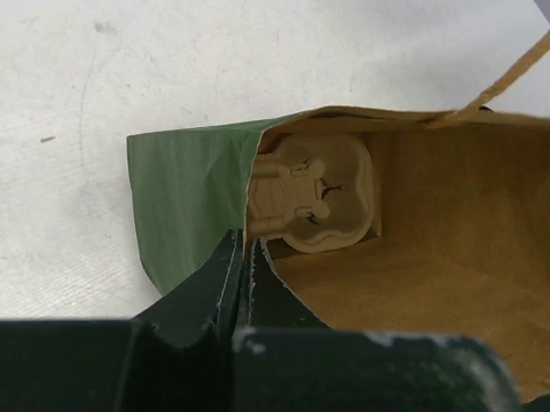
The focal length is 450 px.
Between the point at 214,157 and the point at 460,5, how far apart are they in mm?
598

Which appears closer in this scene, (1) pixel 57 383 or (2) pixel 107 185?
(1) pixel 57 383

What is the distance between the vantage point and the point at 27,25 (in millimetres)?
403

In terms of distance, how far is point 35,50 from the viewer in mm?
400

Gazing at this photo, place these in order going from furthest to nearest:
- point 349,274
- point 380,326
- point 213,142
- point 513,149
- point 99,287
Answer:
point 99,287 → point 349,274 → point 513,149 → point 380,326 → point 213,142

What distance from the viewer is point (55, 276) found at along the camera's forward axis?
357mm

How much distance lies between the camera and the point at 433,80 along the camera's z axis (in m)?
0.558

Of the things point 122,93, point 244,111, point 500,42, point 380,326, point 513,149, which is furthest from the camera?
point 500,42

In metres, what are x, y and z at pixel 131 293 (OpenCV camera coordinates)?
(-0.121, 0.073, 0.373)

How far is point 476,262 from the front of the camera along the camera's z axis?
11.98 inches

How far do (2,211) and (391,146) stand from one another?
321mm

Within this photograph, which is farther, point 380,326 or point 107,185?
point 107,185

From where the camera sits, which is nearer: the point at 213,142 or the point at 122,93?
the point at 213,142

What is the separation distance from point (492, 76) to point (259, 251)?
23.11 inches

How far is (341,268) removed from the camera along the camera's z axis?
33.9 centimetres

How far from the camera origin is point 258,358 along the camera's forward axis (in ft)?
0.104

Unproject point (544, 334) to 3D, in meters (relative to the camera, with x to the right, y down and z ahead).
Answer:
(0.138, 0.066, 0.233)

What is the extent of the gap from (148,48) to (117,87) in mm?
56

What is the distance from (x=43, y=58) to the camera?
0.400 meters

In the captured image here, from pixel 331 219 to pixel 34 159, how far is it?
0.260 m

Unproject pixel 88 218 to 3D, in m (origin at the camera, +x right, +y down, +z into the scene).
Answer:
(-0.160, 0.011, 0.377)

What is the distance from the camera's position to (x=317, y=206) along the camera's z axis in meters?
0.382

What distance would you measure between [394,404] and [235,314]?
0.059m
